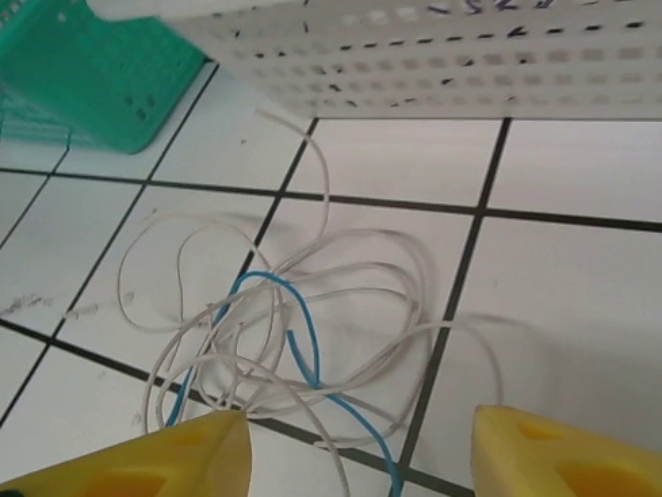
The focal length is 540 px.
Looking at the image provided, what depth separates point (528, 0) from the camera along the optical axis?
14.4 cm

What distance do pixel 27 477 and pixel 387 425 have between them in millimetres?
130

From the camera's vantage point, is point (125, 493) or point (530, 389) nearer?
point (125, 493)

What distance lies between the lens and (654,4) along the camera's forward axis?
0.439 ft

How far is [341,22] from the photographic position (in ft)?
0.59

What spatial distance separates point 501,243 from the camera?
0.20 meters

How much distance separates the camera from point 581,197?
193mm

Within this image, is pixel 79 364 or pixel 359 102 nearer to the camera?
pixel 359 102

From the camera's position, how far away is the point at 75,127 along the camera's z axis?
0.993 feet

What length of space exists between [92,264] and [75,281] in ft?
0.04

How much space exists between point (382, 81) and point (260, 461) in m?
0.15

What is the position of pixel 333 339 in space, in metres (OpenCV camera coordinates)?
(0.001, 0.035, 0.208)

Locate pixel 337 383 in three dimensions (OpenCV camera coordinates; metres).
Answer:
(0.003, 0.049, 0.196)

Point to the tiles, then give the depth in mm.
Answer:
(620, 316), 167 mm

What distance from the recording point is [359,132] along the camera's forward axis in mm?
260

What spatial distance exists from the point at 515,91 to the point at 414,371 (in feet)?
0.36

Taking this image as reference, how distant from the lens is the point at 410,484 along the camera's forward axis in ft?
0.55
